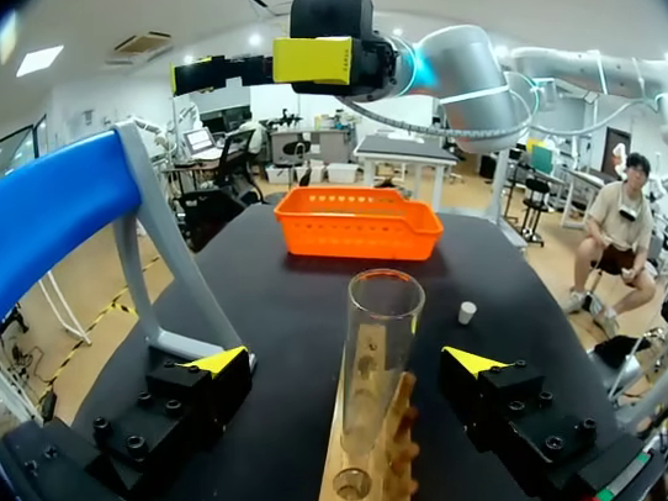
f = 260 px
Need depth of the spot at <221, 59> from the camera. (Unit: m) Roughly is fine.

About 0.14 m.

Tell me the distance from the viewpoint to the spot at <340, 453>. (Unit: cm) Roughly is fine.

About 12 cm.

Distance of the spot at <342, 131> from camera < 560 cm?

Yes.

